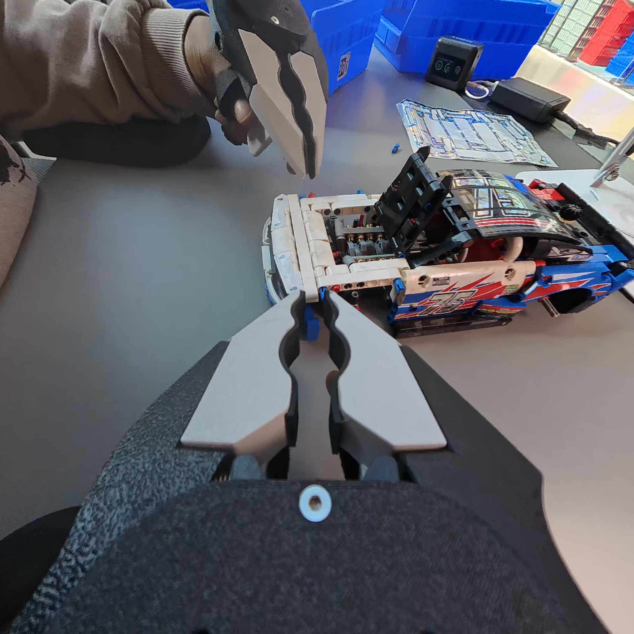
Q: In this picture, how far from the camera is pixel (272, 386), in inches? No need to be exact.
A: Close to 3 inches.
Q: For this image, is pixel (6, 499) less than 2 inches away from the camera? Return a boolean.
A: false
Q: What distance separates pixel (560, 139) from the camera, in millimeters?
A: Somewhere near 416 millimeters.
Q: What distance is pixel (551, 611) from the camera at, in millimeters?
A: The depth is 38 millimeters.
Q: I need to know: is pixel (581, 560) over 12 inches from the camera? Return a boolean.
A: false
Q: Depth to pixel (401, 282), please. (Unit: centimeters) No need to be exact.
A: It's 17 centimeters away.
